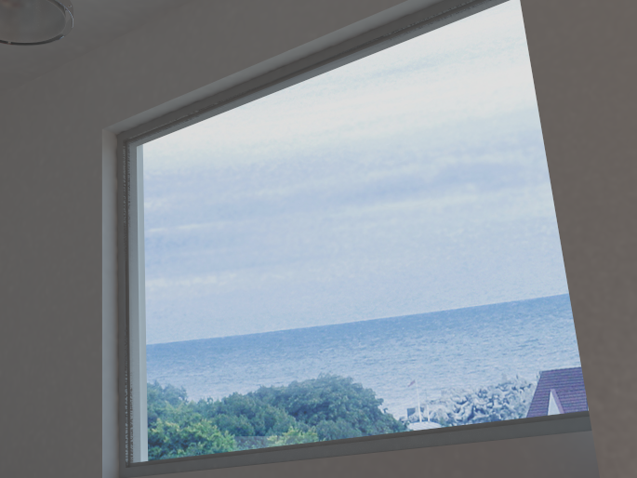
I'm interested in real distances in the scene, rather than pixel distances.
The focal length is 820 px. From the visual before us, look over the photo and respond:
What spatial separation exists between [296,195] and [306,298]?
48cm

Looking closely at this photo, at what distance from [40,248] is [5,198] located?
0.50 m

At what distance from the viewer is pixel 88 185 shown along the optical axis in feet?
14.4

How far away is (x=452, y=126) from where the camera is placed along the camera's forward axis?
3.34 m

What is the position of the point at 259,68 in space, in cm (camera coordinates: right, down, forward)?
(-28, -81, 390)

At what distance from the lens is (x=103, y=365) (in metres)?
4.08

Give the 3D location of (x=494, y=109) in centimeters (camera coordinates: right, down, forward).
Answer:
(70, -51, 324)

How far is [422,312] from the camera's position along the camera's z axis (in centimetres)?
326

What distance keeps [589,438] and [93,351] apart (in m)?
2.47

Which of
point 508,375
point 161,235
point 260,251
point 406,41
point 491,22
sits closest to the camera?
point 508,375

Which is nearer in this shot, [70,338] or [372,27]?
[372,27]

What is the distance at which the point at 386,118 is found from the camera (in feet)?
11.6

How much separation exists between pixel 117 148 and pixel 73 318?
94cm

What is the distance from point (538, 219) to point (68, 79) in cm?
289

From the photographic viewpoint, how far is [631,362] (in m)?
2.45

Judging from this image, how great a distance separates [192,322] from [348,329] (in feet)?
2.91

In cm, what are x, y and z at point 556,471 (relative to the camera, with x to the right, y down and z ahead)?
(79, 77, 272)

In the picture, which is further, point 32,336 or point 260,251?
point 32,336

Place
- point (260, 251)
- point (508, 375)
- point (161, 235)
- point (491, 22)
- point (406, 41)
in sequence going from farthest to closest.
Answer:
point (161, 235)
point (260, 251)
point (406, 41)
point (491, 22)
point (508, 375)

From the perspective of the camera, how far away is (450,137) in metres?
3.33

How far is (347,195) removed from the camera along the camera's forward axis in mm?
3575

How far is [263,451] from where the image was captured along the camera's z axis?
3562 millimetres
